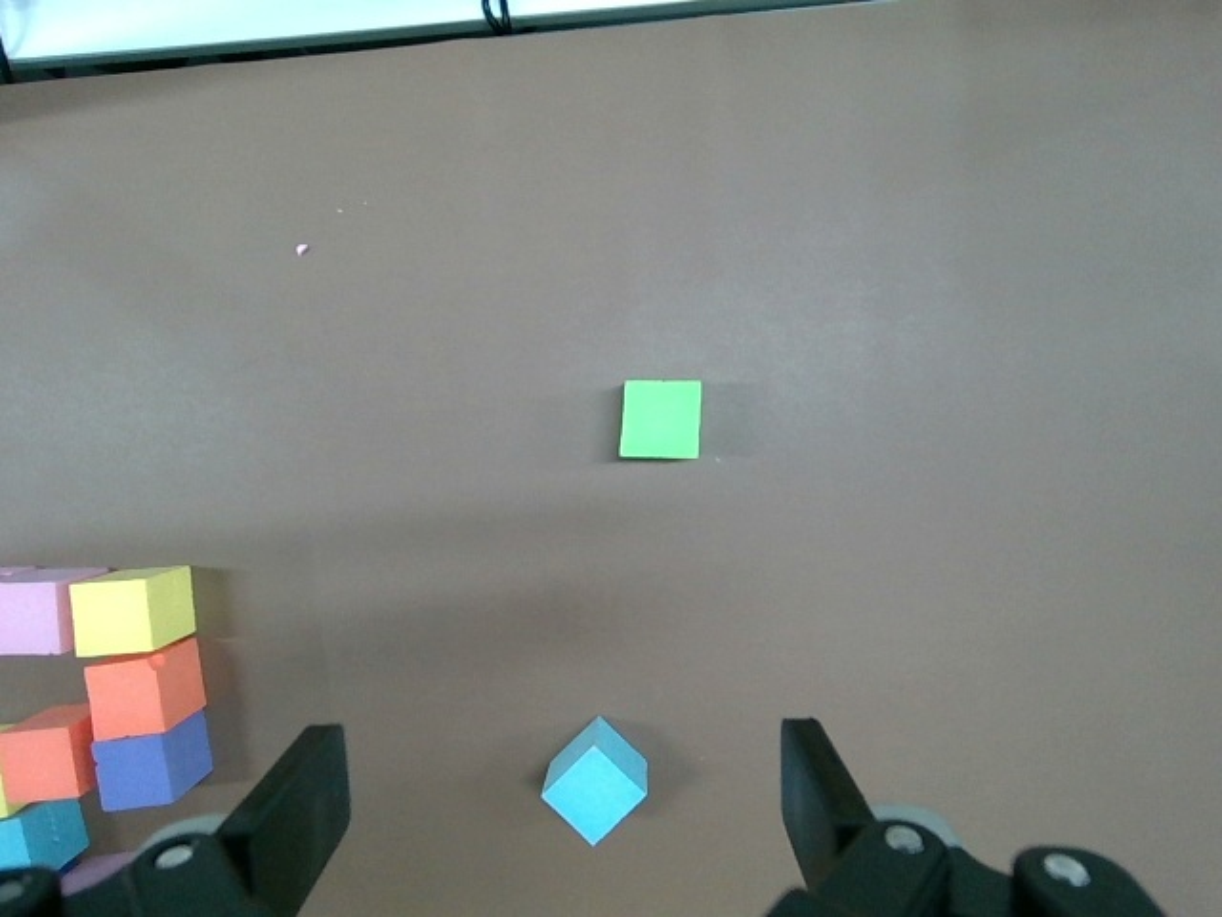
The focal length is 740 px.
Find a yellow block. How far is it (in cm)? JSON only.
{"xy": [125, 610], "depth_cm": 57.8}
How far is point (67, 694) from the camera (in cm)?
65.4
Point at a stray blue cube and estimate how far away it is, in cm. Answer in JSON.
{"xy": [596, 784], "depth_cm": 58.1}
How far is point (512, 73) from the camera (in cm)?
60.7
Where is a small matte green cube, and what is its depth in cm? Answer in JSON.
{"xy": [659, 428], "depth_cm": 56.1}
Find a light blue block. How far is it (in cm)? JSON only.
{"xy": [44, 835], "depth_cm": 61.9}
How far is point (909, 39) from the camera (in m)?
0.593
